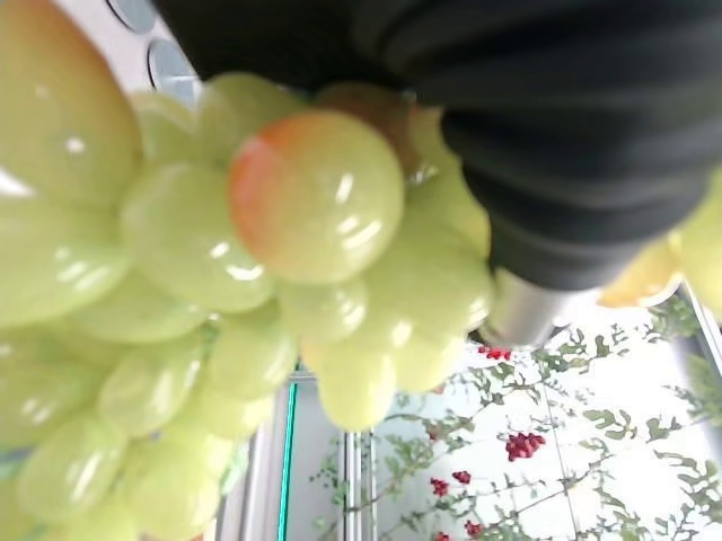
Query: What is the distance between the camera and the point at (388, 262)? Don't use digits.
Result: eight centimetres
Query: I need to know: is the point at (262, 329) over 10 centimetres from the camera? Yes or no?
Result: no
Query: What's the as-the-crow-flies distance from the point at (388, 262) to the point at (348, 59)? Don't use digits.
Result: four centimetres
